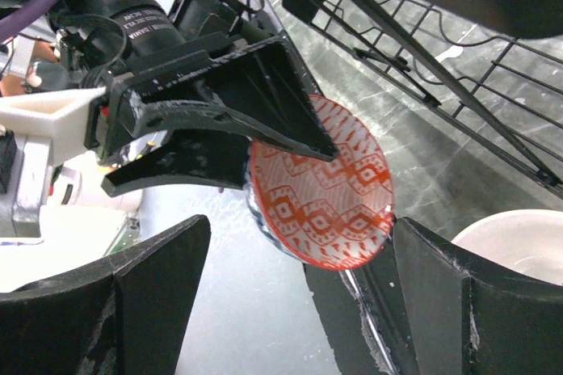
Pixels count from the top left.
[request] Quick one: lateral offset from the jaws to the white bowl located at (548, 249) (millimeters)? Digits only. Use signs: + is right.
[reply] +127
